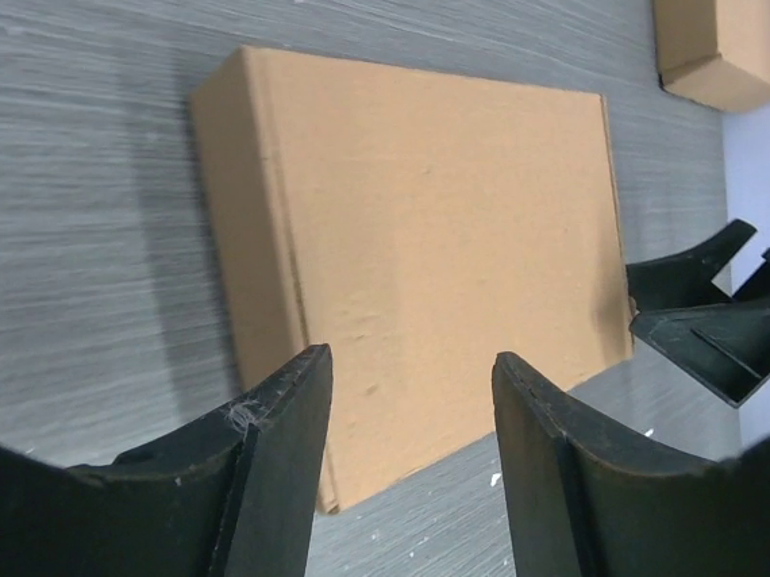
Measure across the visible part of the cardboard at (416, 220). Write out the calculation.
Actual size ≈ 17.8 cm
Opposite edges: (391, 67), (454, 451)
Size in pixels = √((454 - 391)² + (451 - 67)²) = 389 px
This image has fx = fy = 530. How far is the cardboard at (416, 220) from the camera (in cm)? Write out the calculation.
Depth = focal length × actual size / size in pixels = 530 × 17.8 / 389 = 24.3 cm
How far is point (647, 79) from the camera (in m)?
0.544
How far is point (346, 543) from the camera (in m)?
0.286
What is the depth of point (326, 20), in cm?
28.4
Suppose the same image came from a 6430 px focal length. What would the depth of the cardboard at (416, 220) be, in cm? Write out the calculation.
Depth = focal length × actual size / size in pixels = 6430 × 17.8 / 389 = 294.2 cm
